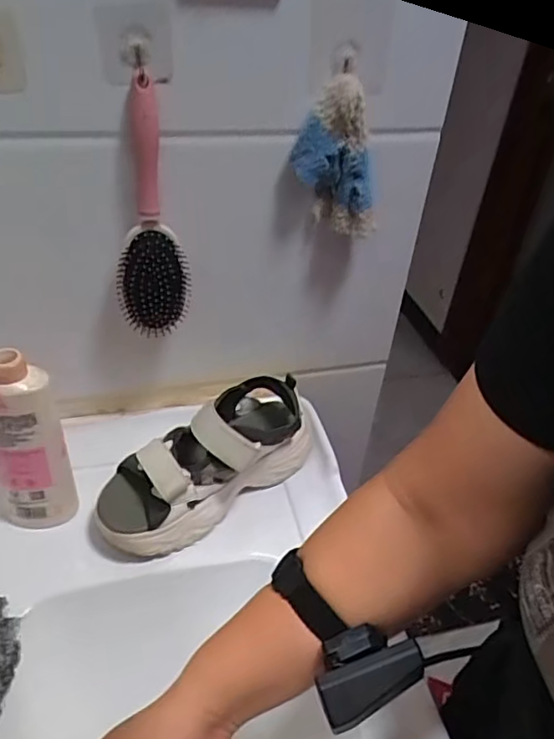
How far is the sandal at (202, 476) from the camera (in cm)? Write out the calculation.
Edge pixels: (103, 538), (301, 406)
Actual size ~ 24.8 cm
Size in pixels = sqrt((301 - 103)**2 + (538 - 406)**2) = 238 px
Focal length ~ 590 px
Depth = focal length * actual size / size in pixels = 590 * 24.8 / 238 = 61.5 cm
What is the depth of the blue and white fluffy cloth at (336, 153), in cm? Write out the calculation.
Edge pixels: (334, 76), (348, 234)
Actual size ~ 15.4 cm
Size in pixels = sqrt((348 - 334)**2 + (234 - 76)**2) = 159 px
Depth = focal length * actual size / size in pixels = 590 * 15.4 / 159 = 57.1 cm
